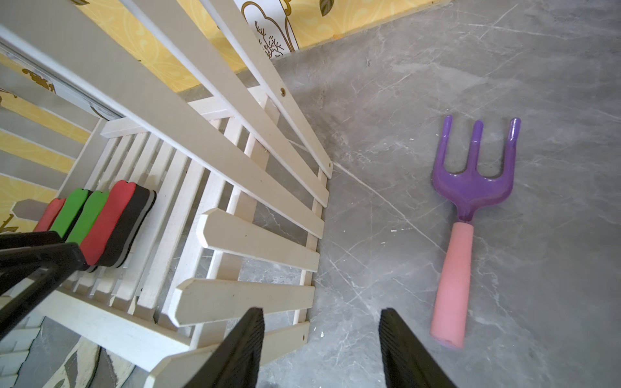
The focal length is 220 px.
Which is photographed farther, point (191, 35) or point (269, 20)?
point (269, 20)

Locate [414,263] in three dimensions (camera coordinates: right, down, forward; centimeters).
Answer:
(10.2, 6.7, 23.1)

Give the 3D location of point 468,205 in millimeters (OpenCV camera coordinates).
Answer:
(154, 9, 222)

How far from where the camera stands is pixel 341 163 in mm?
307

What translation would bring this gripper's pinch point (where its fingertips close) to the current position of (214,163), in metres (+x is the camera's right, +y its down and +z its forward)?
(-0.057, -0.067, 0.024)

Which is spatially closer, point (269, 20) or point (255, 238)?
point (255, 238)

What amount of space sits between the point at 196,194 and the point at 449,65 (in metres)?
0.352

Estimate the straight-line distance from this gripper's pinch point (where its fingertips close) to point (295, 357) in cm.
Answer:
18.7

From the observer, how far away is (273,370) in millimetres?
244

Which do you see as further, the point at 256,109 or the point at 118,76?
the point at 256,109

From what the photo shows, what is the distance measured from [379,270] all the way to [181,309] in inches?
7.54

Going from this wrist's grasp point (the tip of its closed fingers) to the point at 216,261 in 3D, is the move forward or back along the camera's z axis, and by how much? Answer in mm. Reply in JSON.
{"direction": "forward", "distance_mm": 41}

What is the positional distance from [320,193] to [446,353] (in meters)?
0.189

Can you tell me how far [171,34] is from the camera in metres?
0.099

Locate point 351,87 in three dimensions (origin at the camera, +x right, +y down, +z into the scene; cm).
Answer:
(5.6, -16.2, 35.3)

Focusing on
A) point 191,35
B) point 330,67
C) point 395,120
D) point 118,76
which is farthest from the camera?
point 330,67

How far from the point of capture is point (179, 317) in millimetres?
108

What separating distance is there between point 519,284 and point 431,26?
34.9 centimetres

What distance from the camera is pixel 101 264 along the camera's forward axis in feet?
0.598

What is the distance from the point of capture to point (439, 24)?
33.4 centimetres

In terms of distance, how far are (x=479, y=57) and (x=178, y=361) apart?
419 mm

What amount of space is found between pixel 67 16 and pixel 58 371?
0.550m

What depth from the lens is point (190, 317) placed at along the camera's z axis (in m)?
0.113

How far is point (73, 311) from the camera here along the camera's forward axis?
0.594 feet

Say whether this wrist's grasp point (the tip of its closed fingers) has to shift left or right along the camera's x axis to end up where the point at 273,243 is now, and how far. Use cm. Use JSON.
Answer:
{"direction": "left", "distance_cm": 3.6}

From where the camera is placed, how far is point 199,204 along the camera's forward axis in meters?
0.186

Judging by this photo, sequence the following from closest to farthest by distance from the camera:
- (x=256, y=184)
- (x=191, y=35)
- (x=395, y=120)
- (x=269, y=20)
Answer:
(x=191, y=35), (x=256, y=184), (x=395, y=120), (x=269, y=20)
